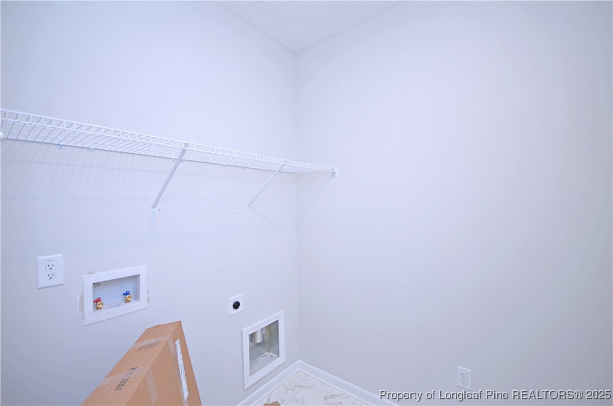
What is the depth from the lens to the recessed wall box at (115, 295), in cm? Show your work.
Edge pixels: (83, 295), (148, 295)
Actual size across the line of sight ≈ 31.4 cm
Size in pixels = 148 - 83 = 65 px
Focal length ≈ 250 px
Distance from the camera = focal length · actual size / size in pixels = 250 · 31.4 / 65 = 120.8 cm
